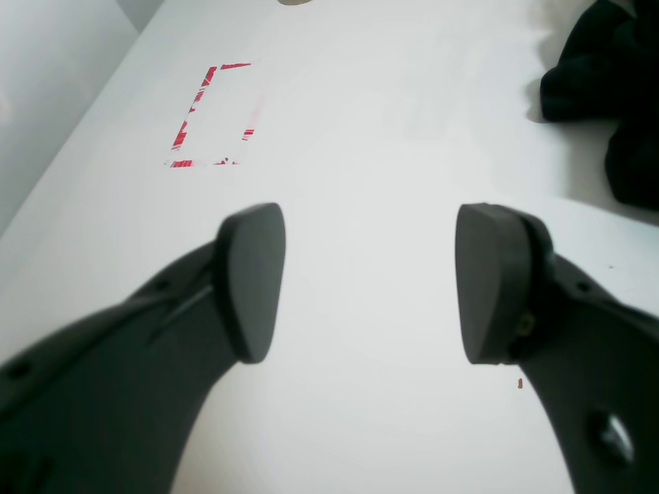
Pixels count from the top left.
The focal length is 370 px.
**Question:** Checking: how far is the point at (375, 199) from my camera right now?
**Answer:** ~27.7 cm

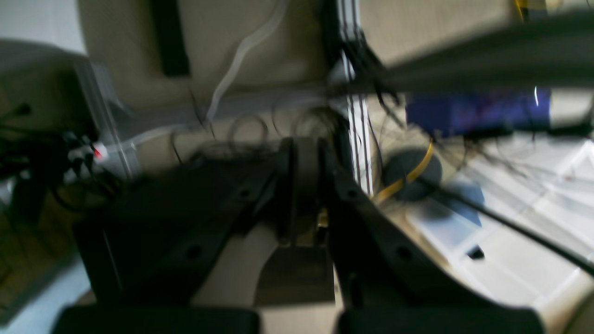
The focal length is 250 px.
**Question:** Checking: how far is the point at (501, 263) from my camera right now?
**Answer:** ~82.6 cm

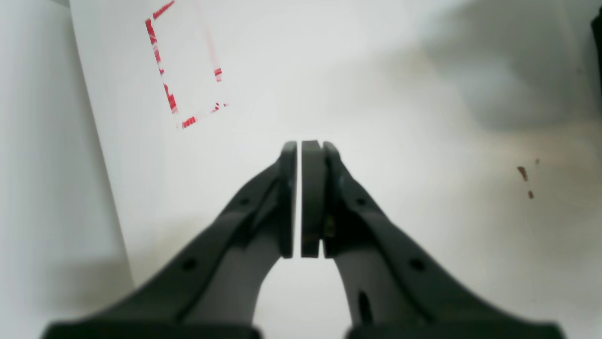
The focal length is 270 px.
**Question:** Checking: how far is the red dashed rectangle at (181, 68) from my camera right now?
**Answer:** ~33.5 cm

